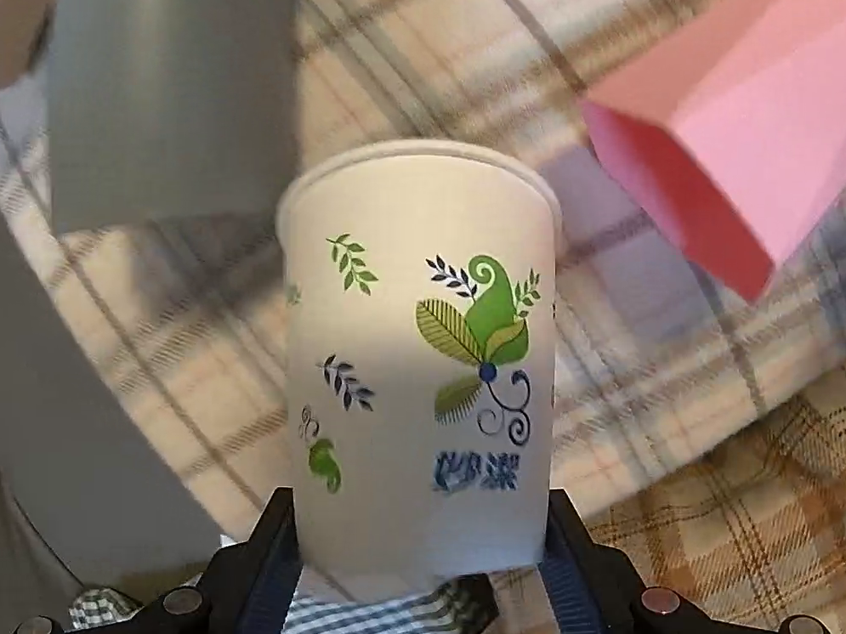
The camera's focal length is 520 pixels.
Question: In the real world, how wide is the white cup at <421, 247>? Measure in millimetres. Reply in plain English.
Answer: Measured across, the white cup at <421, 247> comes to 53 millimetres.

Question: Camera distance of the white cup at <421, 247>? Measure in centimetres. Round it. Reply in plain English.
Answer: In camera coordinates, the white cup at <421, 247> has a depth of 9 centimetres.

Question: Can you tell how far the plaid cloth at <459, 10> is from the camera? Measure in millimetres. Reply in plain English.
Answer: From the viewpoint of this photo, the plaid cloth at <459, 10> is 129 millimetres away.

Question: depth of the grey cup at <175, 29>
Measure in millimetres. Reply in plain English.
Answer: The distance between the lens and the grey cup at <175, 29> is 90 millimetres.

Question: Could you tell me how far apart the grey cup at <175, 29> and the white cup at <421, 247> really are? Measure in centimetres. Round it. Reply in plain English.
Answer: Going straight from the grey cup at <175, 29> to the white cup at <421, 247> covers 8 centimetres.

